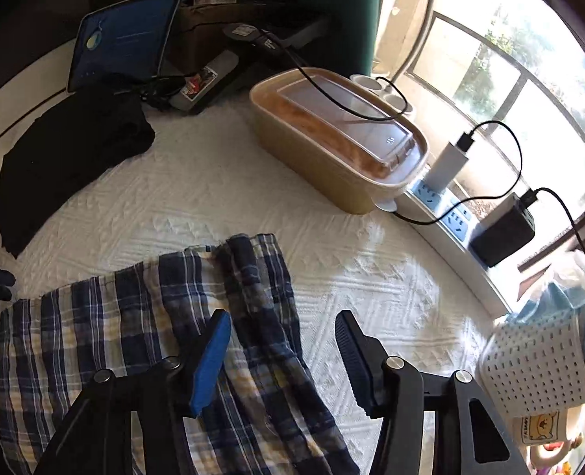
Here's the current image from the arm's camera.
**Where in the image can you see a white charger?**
(448,161)

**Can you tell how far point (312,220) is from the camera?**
Estimated at 0.206 m.

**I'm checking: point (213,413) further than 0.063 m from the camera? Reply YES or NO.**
YES

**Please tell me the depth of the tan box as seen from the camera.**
The camera is 0.178 m from the tan box.

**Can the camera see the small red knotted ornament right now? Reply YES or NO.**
NO

